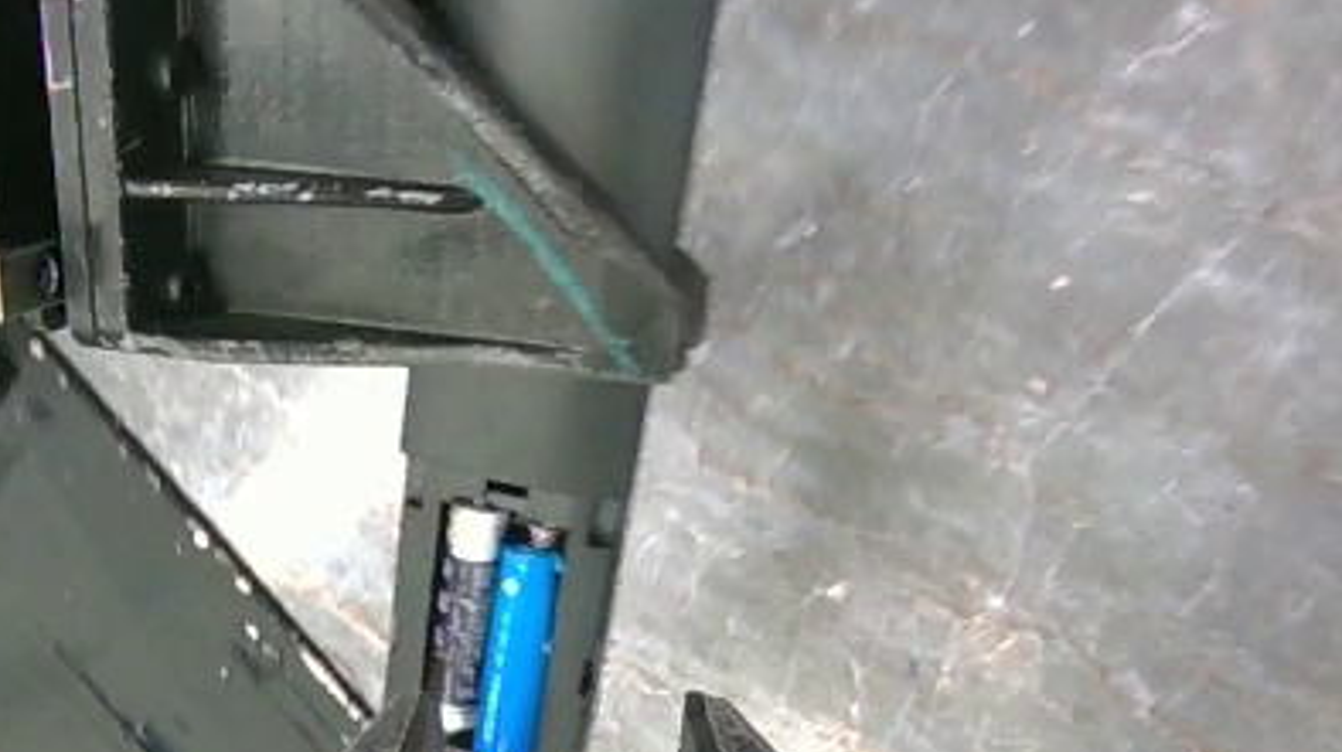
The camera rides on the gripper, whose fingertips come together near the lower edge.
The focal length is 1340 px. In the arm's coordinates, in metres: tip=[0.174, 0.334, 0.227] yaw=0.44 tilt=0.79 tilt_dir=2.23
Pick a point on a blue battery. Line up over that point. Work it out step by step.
Blue battery: at (526, 600)
Where the gripper would land: (735, 534)
Error right in the image ~ -0.020 m
Error up in the image ~ 0.004 m
Image right, in the arm's axes = (cos(yaw), sin(yaw)) = (cos(0.44), sin(0.44)) = (0.905, 0.426)
Image up, in the arm's axes = (-sin(yaw), cos(yaw)) = (-0.426, 0.905)
Move = error right * image right + error up * image up = -0.020 * (0.905, 0.426) + 0.004 * (-0.426, 0.905) = (-0.020, -0.005) m
Target = tip + move = (0.174, 0.334) + (-0.020, -0.005) = (0.154, 0.329) m
Distance to move = sqrt((-0.020)**2 + (-0.005)**2) = 0.021 m
Lined up already (within 0.02 m)? 0.021 >= 0.02, so no
